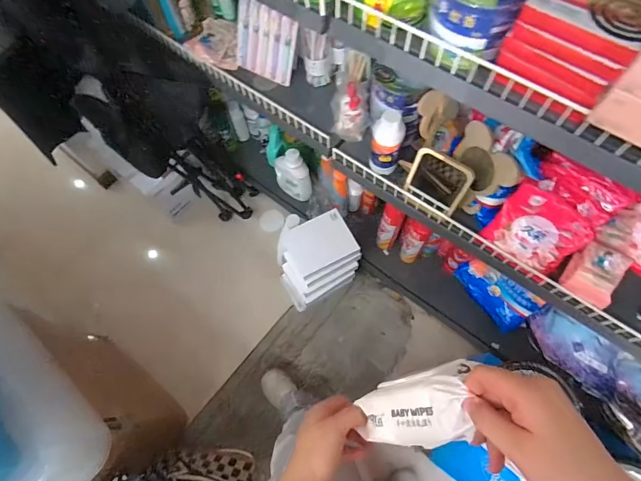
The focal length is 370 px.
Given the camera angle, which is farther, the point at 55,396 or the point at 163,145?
the point at 163,145

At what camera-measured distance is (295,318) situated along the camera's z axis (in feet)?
4.202

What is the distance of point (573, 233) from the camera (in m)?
0.706

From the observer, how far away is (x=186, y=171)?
49.77 inches

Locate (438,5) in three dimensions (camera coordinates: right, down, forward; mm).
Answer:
(164, -329, 509)

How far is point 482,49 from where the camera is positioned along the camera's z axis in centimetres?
52.0

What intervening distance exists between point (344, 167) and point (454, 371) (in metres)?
0.662

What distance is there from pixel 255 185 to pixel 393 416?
3.773 feet

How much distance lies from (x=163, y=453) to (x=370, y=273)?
0.818m

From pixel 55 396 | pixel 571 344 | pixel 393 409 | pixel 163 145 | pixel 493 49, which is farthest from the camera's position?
pixel 163 145

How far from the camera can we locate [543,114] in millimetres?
521

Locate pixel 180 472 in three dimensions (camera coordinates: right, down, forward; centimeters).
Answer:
(-32.5, 53.5, 86.9)

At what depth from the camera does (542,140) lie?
53.7cm

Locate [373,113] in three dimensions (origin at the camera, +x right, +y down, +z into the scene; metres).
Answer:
(0.127, -0.306, 0.888)

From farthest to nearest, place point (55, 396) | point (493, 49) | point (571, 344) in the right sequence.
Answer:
point (571, 344) > point (55, 396) > point (493, 49)

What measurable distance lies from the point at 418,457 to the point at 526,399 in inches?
40.62

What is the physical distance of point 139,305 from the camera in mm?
1385

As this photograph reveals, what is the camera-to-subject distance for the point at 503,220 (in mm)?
774

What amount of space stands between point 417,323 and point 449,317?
151 millimetres

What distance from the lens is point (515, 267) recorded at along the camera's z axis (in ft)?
2.620

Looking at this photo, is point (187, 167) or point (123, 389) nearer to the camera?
point (123, 389)

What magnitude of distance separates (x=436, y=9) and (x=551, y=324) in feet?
3.091

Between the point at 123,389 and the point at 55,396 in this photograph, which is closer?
the point at 55,396
